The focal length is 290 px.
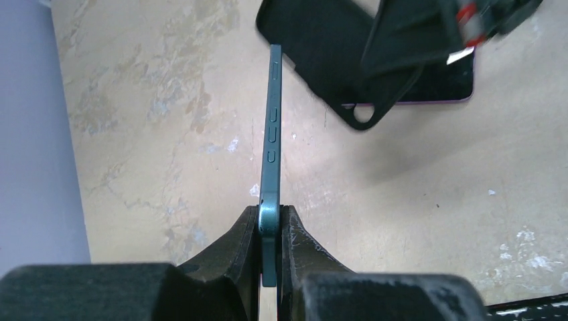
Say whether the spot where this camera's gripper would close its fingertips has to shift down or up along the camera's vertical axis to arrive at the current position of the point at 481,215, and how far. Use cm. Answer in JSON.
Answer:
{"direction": "down", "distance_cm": 2.5}

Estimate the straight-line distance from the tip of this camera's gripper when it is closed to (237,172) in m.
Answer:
0.24

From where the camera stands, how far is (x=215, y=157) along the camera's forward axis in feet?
1.29

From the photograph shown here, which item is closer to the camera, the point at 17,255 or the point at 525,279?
the point at 525,279

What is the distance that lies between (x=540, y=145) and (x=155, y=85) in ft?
1.60

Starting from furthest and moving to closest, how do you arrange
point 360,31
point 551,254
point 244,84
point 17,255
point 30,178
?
1. point 30,178
2. point 17,255
3. point 244,84
4. point 551,254
5. point 360,31

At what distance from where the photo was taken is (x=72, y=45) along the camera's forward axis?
0.54m

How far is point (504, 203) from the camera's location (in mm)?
265

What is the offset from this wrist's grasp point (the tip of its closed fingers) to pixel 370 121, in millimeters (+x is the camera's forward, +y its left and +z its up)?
(79, -73, 58)

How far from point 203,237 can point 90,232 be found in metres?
0.24

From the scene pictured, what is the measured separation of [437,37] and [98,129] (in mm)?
531

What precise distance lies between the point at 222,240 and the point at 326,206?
0.25m

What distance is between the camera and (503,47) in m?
0.27

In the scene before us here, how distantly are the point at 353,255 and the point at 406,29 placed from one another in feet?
0.76

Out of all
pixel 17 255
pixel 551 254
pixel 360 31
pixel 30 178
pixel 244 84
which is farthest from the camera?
pixel 30 178

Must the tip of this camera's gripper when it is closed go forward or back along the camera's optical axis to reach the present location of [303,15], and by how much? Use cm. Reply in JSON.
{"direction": "forward", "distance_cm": 9.1}

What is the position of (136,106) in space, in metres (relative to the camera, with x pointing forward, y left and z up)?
(0.461, 0.244, 0.091)

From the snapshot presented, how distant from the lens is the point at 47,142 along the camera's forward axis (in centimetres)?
51.8

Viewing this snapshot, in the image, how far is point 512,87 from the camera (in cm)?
26.8

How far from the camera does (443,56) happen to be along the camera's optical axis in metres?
0.16

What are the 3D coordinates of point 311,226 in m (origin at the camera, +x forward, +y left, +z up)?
(0.336, -0.027, -0.074)

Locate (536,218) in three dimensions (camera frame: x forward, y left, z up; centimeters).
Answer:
(25.5, -22.2, -4.9)

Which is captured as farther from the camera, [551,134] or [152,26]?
[152,26]

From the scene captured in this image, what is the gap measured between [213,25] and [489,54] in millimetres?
346

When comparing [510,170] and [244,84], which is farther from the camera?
[244,84]

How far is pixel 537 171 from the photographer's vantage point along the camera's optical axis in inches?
10.11

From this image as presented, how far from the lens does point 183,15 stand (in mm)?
437
